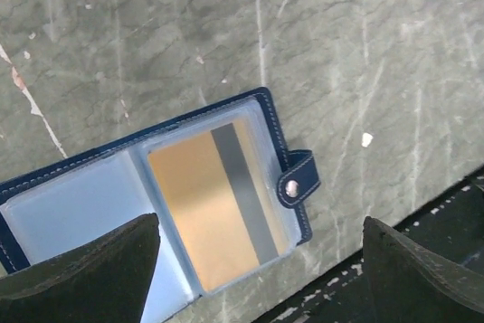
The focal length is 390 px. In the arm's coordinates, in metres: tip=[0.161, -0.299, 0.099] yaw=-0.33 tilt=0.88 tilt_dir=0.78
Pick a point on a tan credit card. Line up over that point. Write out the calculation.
Tan credit card: pixel (208, 171)
Going straight down, the gripper lands at: (202, 195)
Error right in the image ≈ 0.003 m
Error up in the image ≈ 0.013 m
Image right, in the arm's axes = (cos(yaw), sin(yaw)) = (cos(-0.33), sin(-0.33)) = (0.946, -0.324)
Image up, in the arm's axes = (-sin(yaw), cos(yaw)) = (0.324, 0.946)
Move = error right × image right + error up × image up = 0.003 × (0.946, -0.324) + 0.013 × (0.324, 0.946) = (0.007, 0.011) m
Goal = tip + move = (0.161, -0.299) + (0.007, 0.011) = (0.168, -0.288) m
Length of the move = √(0.007² + 0.011²) = 0.013 m
Lined up to begin with (within 0.02 m)? 0.013 < 0.02, so yes
